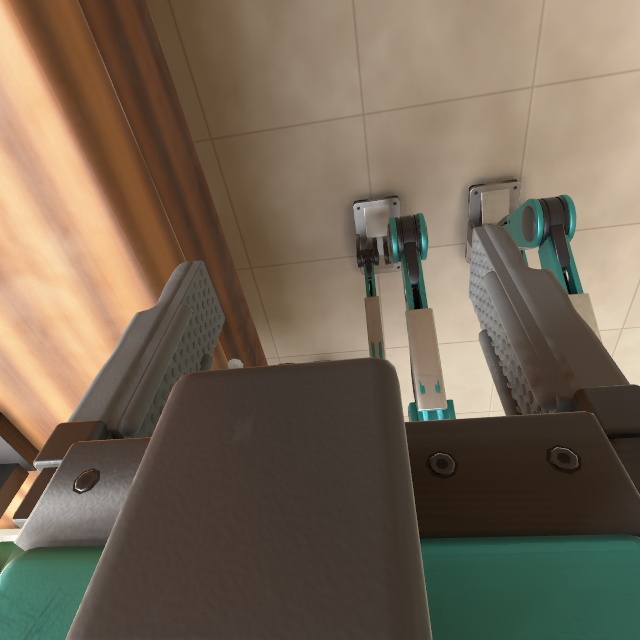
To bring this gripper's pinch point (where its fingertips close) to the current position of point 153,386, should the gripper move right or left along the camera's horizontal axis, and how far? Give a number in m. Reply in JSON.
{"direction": "left", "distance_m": 0.049}

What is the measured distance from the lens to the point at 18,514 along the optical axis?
0.084 meters

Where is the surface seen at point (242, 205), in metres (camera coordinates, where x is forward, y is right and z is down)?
(1.074, -0.196, -0.290)

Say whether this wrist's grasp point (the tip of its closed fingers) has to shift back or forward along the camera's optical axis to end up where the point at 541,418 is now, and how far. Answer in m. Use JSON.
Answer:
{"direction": "back", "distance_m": 0.088}

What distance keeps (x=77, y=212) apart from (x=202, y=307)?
0.153 m

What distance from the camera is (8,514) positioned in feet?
1.645

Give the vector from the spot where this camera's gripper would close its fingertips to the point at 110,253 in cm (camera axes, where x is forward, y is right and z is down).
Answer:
(10.9, -13.8, -2.6)

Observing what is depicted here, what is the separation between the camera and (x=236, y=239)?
1.136 meters

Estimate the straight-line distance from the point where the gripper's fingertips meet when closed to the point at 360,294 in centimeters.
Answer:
107.9

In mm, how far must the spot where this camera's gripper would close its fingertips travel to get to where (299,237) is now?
988

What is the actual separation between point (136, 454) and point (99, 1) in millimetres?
355

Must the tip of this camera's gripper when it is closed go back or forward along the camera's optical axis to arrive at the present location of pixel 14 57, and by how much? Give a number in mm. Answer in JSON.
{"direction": "forward", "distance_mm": 43}

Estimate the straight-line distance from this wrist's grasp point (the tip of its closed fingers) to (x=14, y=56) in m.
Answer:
0.190

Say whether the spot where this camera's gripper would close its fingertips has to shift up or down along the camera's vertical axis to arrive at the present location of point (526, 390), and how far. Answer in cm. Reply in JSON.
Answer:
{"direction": "down", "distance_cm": 3.3}

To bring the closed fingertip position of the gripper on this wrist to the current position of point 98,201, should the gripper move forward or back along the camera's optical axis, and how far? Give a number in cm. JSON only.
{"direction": "forward", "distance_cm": 8.7}

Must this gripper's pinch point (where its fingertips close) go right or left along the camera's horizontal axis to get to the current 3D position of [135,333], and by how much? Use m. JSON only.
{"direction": "left", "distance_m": 0.060}

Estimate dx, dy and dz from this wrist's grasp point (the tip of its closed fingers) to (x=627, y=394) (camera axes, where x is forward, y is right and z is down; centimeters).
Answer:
(-7.7, 5.2, 3.0)

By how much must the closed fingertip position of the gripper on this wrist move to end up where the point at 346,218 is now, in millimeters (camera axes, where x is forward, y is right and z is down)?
(925, 61, -243)

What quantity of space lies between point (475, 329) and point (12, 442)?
1.179 meters

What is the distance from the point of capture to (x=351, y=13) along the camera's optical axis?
0.815 metres
